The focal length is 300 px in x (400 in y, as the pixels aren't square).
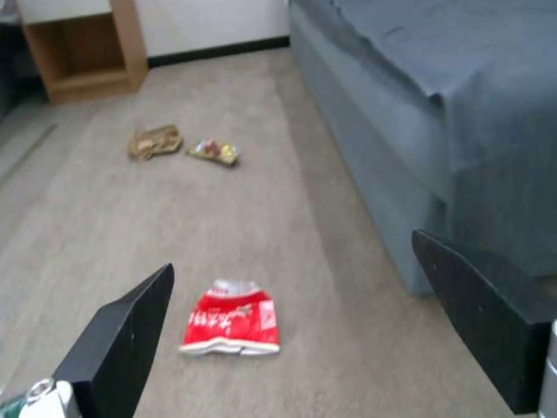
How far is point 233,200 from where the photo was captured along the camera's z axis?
786mm

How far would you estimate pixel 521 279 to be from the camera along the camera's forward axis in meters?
0.09

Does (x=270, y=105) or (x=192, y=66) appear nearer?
(x=270, y=105)

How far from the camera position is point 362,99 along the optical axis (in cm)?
58.7

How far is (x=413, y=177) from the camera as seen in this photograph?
45.8 cm

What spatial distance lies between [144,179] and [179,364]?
0.53m

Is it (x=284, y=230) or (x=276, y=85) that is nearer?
(x=284, y=230)

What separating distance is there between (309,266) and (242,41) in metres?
1.36

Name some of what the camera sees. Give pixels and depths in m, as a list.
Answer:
- packet [234, 319]: 0.525 m

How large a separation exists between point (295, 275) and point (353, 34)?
1.253 ft

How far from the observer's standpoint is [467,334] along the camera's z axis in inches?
3.90

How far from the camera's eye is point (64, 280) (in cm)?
63.7

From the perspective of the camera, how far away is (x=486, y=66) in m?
0.36

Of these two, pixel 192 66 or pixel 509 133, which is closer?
pixel 509 133

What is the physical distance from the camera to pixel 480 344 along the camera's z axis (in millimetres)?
93

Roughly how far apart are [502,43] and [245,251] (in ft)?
1.70

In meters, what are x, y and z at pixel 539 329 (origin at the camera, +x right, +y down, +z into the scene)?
(0.062, 0.022, 0.072)

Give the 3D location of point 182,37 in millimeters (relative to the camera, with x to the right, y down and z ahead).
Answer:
(-531, -711, 1630)
